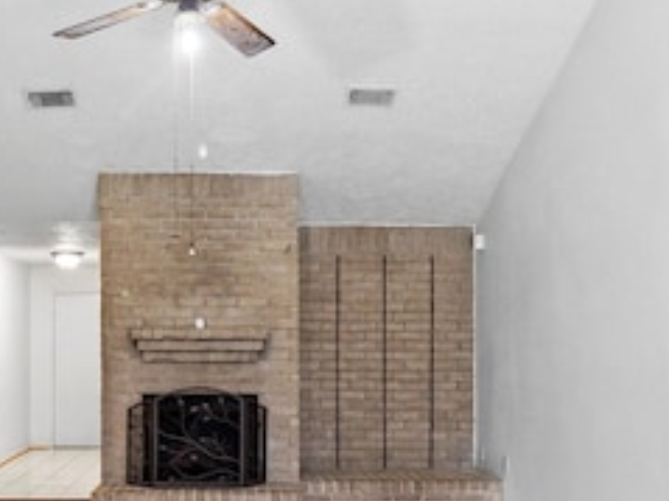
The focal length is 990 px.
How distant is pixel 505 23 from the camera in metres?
5.77

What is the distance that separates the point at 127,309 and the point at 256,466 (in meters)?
1.45

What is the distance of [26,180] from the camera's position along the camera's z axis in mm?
6951

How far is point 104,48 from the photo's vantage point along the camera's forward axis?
18.8 feet

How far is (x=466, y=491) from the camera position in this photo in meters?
7.07

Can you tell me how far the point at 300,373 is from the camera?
25.4ft

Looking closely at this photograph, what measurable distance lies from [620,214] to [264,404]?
2.95m

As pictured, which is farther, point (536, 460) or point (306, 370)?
point (306, 370)

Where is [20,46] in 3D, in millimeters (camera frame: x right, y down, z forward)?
(-1780, -1149, 5629)

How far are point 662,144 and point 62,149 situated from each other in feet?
12.5

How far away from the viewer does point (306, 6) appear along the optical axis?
18.3 feet

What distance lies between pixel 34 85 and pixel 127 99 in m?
0.56

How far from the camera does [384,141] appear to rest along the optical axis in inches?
266

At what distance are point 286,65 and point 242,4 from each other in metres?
0.65

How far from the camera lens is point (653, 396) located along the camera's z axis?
4617 millimetres

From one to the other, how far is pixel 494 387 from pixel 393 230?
4.82 feet

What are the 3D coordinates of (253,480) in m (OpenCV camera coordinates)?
(-0.58, 1.64, 6.96)

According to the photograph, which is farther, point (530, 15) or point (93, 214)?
point (93, 214)

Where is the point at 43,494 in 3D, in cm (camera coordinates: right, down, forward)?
(-241, 201, 788)

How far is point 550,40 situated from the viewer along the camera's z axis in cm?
590
